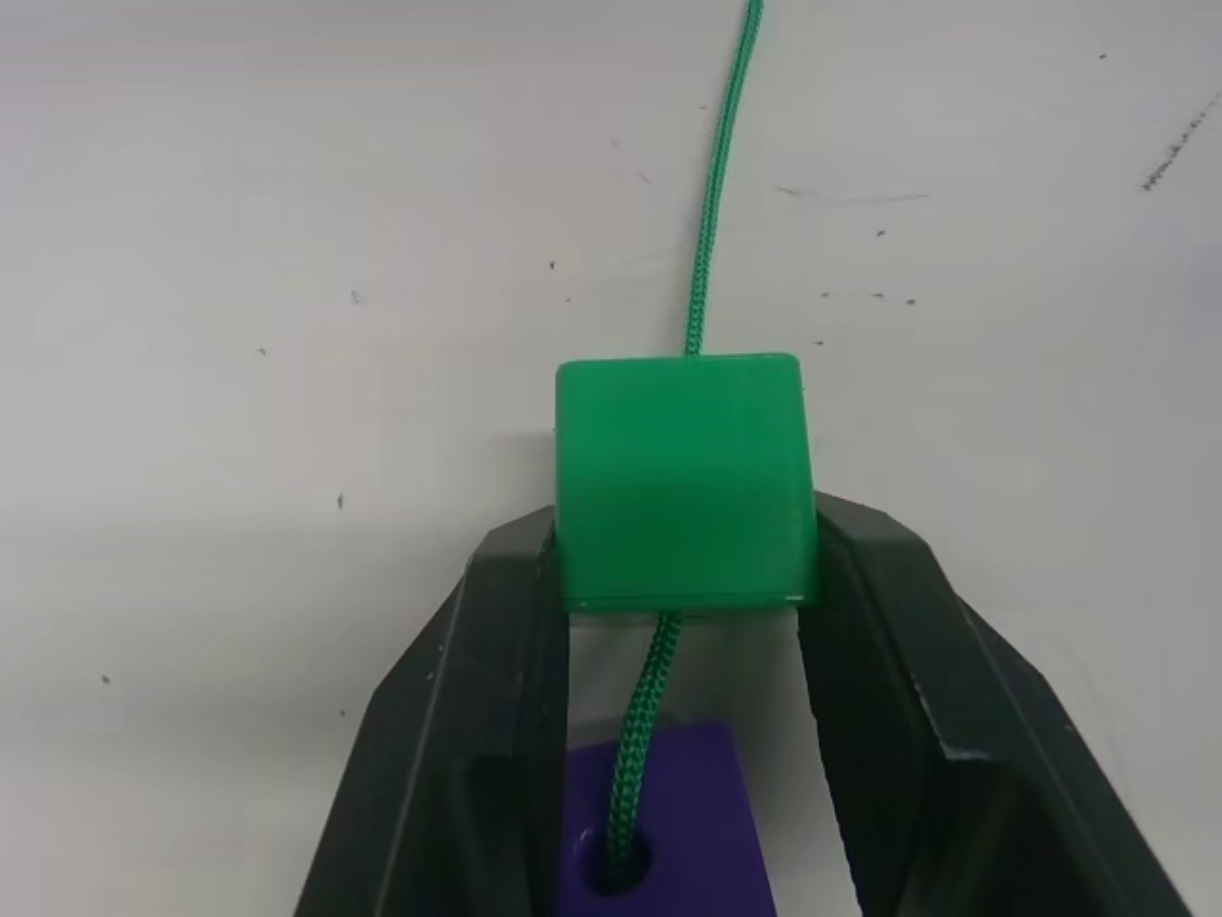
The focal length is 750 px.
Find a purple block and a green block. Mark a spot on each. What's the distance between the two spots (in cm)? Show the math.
Purple block: pixel (697, 830), depth ≈ 8.6 cm
Green block: pixel (684, 488), depth ≈ 8.3 cm
Difference in the image plane ≈ 4.0 cm
Depth difference = 8.6 − 8.3 = 0.3 cm
Total distance = √(difference in the image plane² + depth difference²) = √(4.0² + 0.3²) = 4.0 cm
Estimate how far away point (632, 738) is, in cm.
9.1
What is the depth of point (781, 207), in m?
0.13
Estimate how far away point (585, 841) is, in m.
0.09
